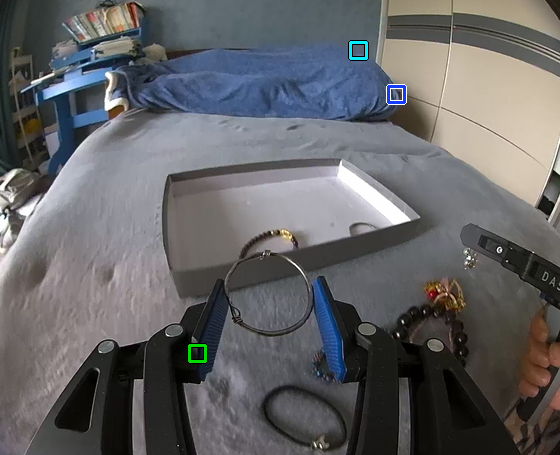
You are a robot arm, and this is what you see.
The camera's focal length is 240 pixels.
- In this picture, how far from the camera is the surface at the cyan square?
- ~1551 mm
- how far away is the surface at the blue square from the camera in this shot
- ~963 mm
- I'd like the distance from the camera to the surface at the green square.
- ~66 mm
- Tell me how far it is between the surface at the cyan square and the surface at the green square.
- ~2272 mm
